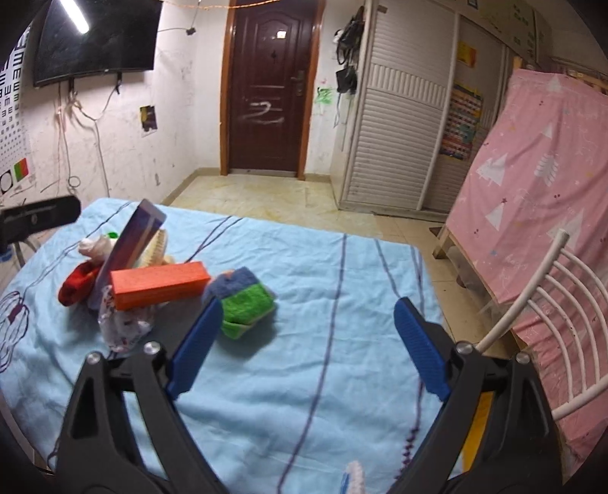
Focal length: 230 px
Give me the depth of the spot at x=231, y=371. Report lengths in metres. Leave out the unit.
0.15
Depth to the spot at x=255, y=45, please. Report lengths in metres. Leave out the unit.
1.63
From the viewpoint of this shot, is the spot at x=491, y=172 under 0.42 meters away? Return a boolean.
False
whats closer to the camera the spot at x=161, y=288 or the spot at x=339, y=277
spot at x=161, y=288
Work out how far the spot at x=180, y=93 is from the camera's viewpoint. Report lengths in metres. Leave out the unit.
1.55
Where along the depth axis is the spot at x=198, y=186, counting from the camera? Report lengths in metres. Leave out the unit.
2.11
